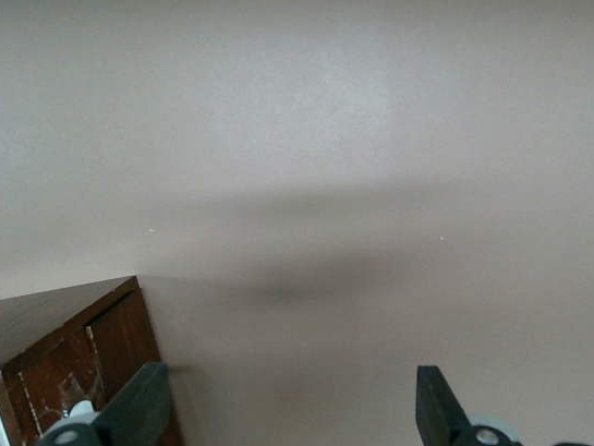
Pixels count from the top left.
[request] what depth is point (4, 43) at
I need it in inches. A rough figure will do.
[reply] 18 inches
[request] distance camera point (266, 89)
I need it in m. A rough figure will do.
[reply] 0.45 metres
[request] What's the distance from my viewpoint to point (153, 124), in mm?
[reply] 467 millimetres
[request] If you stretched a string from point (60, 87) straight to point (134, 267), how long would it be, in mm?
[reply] 212 millimetres
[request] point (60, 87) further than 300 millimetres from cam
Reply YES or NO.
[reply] YES
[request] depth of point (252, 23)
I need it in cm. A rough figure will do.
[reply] 44 centimetres
